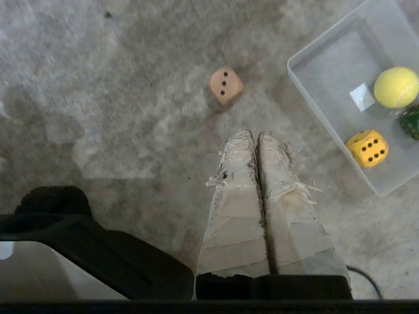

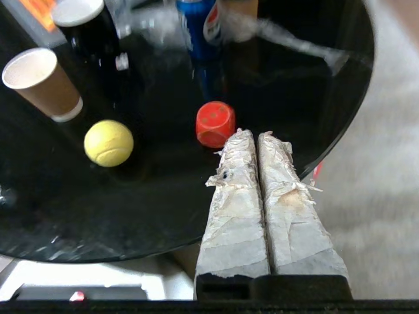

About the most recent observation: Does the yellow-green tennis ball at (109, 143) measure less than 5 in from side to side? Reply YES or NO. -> YES
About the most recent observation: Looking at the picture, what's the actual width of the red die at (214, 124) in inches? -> 2 in
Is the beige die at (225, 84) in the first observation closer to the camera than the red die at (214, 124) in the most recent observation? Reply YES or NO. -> NO
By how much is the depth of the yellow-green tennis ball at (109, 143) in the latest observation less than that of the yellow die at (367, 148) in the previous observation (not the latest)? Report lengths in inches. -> 3 in
